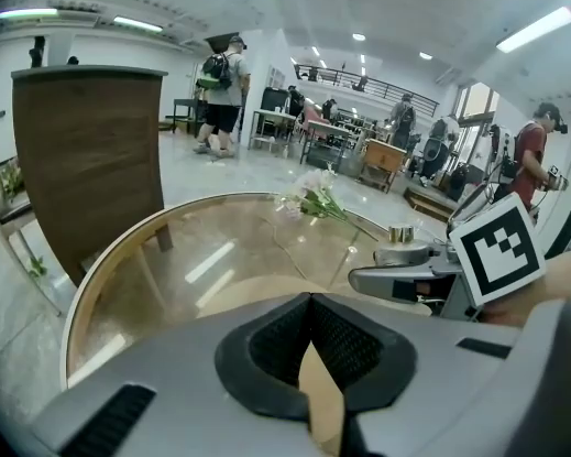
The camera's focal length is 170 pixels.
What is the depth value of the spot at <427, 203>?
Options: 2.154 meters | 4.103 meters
2.154 meters
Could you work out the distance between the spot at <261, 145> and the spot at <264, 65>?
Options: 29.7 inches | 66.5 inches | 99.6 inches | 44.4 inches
66.5 inches
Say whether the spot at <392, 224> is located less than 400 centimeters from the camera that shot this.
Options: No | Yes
Yes
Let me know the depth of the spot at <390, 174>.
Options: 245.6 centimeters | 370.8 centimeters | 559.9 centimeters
245.6 centimeters
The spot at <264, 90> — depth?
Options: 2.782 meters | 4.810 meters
2.782 meters
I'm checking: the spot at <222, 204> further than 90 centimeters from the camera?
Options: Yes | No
No
